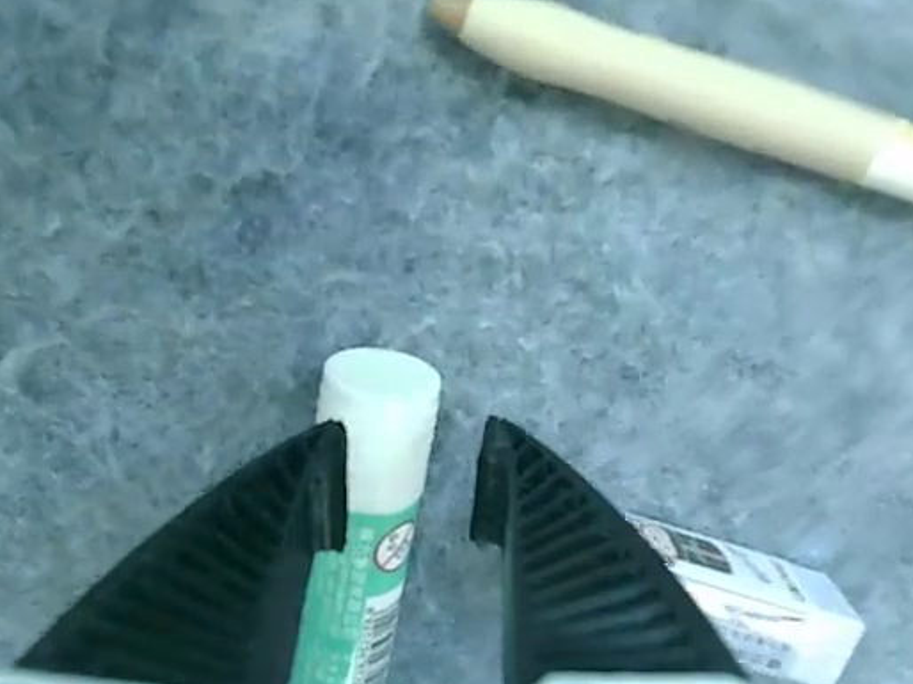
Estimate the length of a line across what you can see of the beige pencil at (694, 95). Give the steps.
Real size: about 1.1 cm
Endpoints: (684, 128), (708, 54)
Size in the image = sqrt((708 - 684)^2 + (128 - 54)^2) = 78 px
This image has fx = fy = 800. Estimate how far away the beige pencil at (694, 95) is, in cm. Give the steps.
Distance from the camera = focal length * real size / size in the image = 800 * 1.1 / 78 = 11.3 cm
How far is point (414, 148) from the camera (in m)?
0.13
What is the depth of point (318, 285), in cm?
13.9
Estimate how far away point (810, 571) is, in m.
0.15
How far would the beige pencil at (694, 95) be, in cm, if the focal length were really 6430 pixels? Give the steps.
Distance from the camera = focal length * real size / size in the image = 6430 * 1.1 / 78 = 90.7 cm
